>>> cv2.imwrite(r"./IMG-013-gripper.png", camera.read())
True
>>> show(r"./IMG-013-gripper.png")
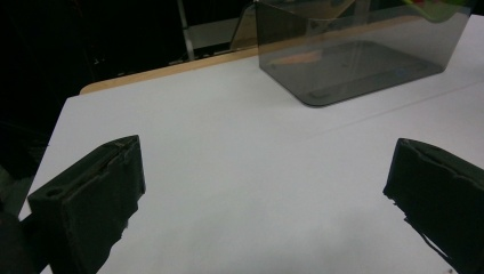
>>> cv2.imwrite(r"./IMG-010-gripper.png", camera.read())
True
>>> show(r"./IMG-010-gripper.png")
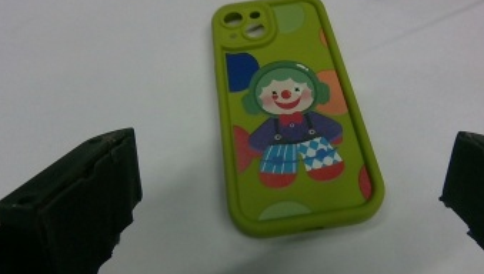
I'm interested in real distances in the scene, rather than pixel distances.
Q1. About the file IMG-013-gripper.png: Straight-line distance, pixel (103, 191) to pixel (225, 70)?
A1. 36.9 centimetres

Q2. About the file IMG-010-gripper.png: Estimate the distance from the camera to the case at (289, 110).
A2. 16.9 centimetres

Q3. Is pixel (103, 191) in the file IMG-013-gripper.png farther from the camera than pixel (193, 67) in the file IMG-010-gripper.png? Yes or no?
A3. No

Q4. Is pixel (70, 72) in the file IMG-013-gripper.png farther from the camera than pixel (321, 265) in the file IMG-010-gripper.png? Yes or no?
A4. Yes

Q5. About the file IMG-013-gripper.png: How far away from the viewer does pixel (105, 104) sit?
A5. 35.1 centimetres

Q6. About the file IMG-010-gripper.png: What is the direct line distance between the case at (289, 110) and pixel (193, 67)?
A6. 7.4 centimetres

